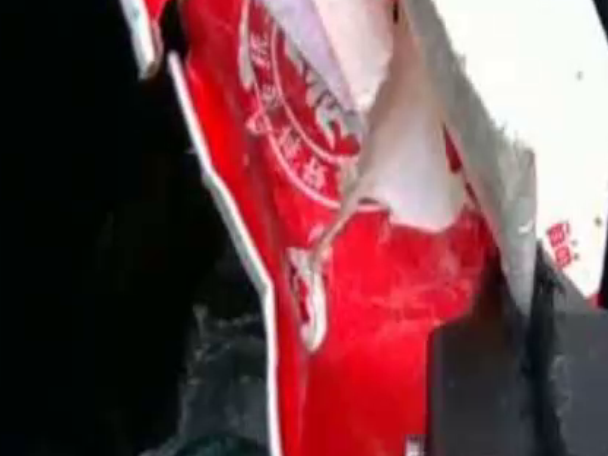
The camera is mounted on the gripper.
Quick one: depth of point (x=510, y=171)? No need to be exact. 4 in
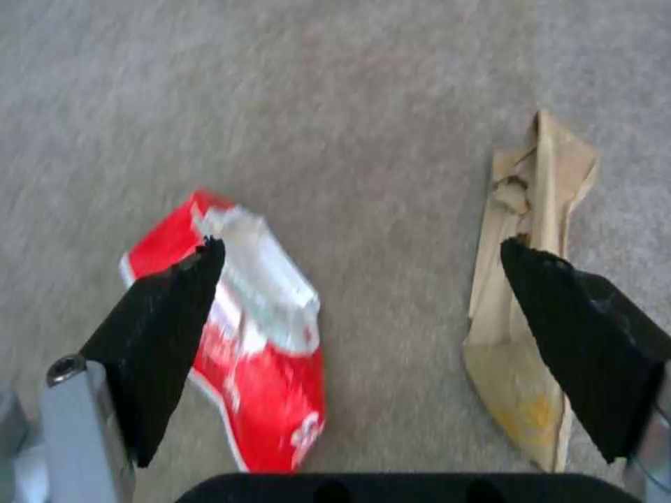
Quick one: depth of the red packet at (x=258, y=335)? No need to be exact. 8 in
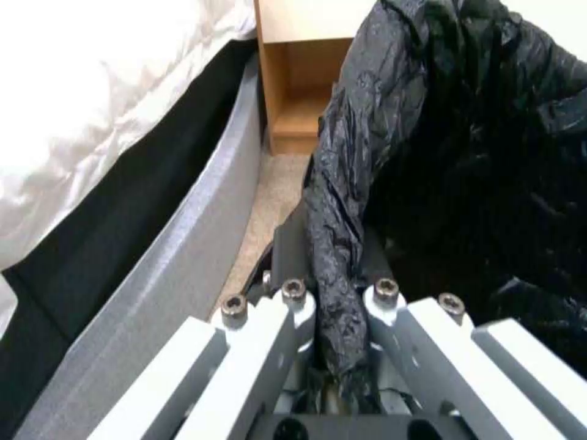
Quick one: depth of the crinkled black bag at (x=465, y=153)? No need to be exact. 7 in
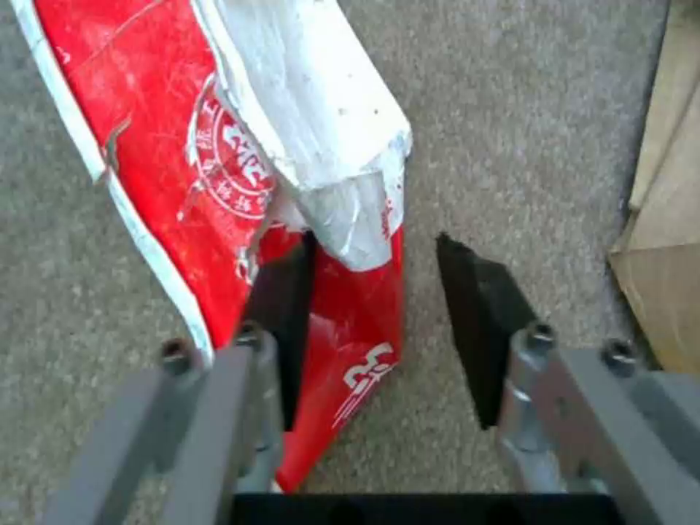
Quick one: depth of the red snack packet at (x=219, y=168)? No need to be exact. 5 in
